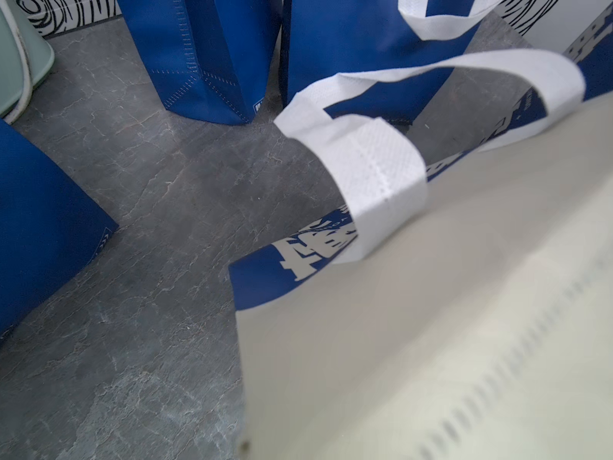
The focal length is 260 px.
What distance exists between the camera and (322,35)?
10.10 inches

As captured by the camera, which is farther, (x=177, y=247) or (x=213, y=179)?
(x=213, y=179)

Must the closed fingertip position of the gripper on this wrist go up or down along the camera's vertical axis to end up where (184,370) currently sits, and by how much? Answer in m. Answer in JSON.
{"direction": "down", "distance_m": 0.076}

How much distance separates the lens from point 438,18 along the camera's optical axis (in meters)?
0.217

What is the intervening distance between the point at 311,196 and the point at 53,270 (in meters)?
0.256

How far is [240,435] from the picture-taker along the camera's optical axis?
0.238 m

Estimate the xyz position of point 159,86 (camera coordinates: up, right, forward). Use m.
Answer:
(0.156, -0.171, 0.304)

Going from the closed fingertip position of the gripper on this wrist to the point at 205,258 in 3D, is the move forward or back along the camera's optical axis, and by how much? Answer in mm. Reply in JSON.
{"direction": "forward", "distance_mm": 192}

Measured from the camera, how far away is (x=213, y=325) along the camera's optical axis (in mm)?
266

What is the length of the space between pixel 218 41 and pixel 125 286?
0.246 meters

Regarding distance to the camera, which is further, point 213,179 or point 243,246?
point 213,179

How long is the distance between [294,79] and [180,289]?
0.825ft

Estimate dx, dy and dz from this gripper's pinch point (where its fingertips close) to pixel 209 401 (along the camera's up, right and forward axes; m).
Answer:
(-0.101, -0.094, 0.149)

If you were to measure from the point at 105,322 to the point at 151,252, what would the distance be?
0.074 metres

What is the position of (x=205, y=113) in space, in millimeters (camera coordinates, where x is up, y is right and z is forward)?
(139, -128, 332)

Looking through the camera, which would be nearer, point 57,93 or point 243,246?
point 243,246

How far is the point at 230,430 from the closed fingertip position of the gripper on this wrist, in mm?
202

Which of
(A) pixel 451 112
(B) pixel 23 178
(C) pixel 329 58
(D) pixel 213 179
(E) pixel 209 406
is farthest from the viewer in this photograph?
(A) pixel 451 112

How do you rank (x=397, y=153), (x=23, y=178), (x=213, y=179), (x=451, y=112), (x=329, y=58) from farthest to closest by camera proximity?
1. (x=451, y=112)
2. (x=213, y=179)
3. (x=329, y=58)
4. (x=23, y=178)
5. (x=397, y=153)

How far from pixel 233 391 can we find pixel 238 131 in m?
0.286

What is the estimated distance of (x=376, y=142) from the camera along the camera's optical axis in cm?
6.6

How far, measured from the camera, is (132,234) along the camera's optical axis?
28.5 centimetres

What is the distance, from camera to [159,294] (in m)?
0.268

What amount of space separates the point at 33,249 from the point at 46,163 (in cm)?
6.3

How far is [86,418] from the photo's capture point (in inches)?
9.00

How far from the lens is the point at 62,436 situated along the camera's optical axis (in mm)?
222

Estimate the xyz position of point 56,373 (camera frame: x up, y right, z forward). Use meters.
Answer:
(-0.122, -0.227, 0.236)
